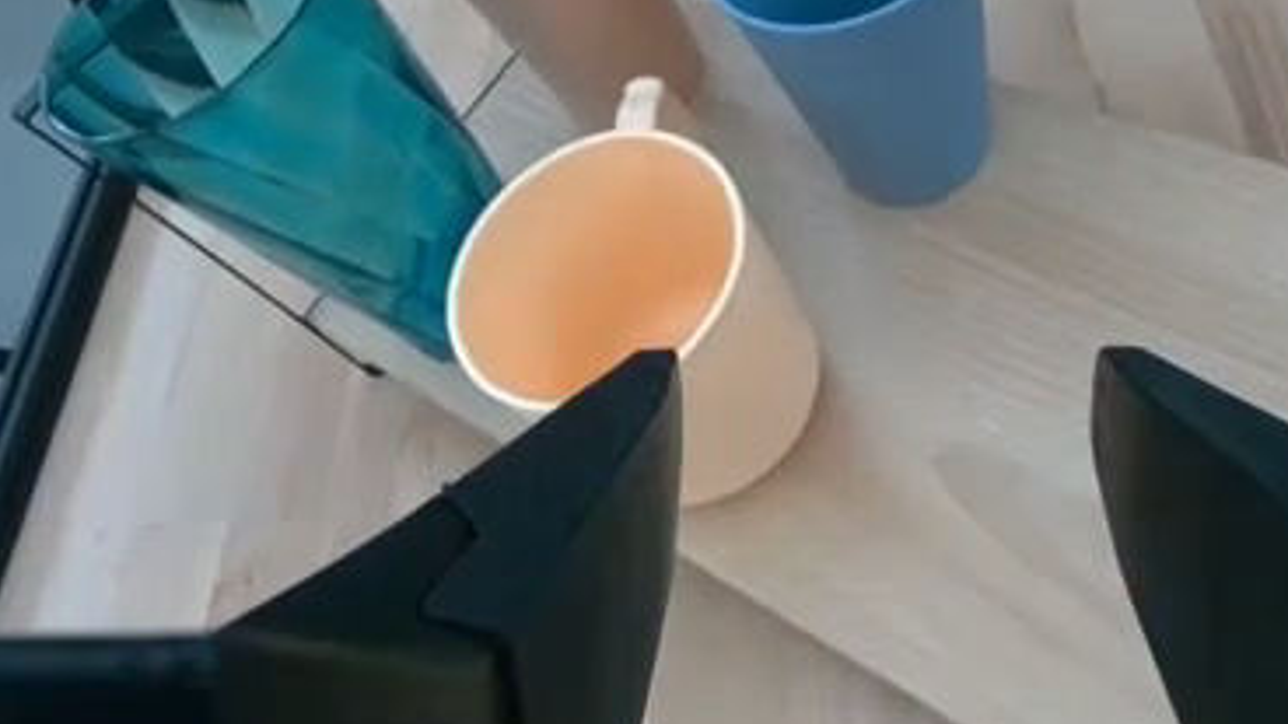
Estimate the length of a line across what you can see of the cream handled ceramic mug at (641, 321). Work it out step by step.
Physical size ≈ 10.9 cm
Edges: (521, 174), (762, 470)
Apparent size = √((762 − 521)² + (470 − 174)²) = 382 px
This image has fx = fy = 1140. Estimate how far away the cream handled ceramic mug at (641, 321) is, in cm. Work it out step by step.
Depth = focal length × physical size / apparent size = 1140 × 10.9 / 382 = 32.5 cm
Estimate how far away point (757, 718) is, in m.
0.35
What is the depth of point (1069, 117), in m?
0.39
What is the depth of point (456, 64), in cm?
56.4
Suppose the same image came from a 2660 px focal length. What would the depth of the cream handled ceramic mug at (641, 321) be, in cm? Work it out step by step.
Depth = focal length × physical size / apparent size = 2660 × 10.9 / 382 = 75.9 cm
